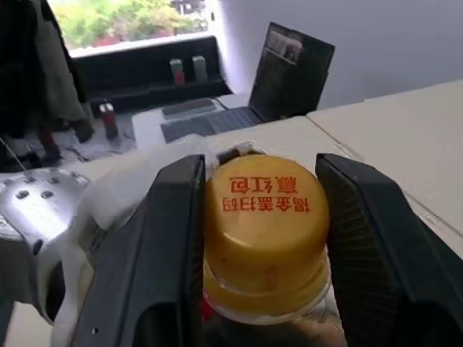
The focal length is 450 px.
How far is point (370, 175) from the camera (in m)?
0.086
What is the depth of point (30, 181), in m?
0.243
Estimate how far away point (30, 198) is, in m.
0.230
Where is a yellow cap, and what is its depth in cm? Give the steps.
Location: (266, 214)
Edge pixels: (267, 155), (267, 324)
Span in pixels = 324 - 155 = 169 px
Real span ~ 3.4 cm
Depth = focal length * real span / span in pixels = 450 * 3.4 / 169 = 9.1 cm
